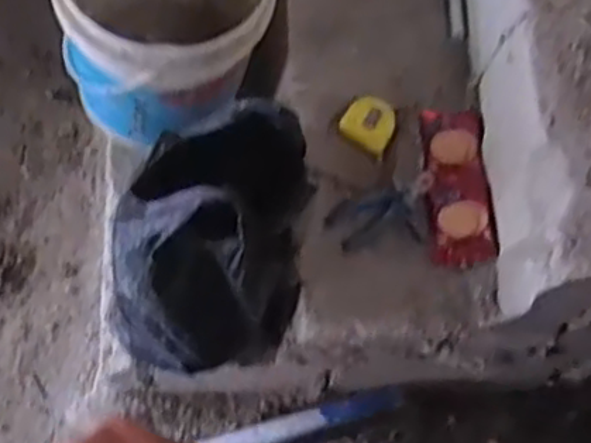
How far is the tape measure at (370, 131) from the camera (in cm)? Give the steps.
Edges: (344, 110), (393, 138)
True span ≈ 7.6 cm
Span in pixels = sqrt((393 - 344)^2 + (138 - 110)^2) = 56 px
Focal length ≈ 830 px
Distance = focal length * true span / span in pixels = 830 * 7.6 / 56 = 112.6 cm
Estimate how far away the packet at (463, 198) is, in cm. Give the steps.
Edges: (443, 112), (466, 269)
True span ≈ 21.1 cm
Span in pixels = sqrt((466 - 443)^2 + (269 - 112)^2) = 159 px
Distance = focal length * true span / span in pixels = 830 * 21.1 / 159 = 110.1 cm
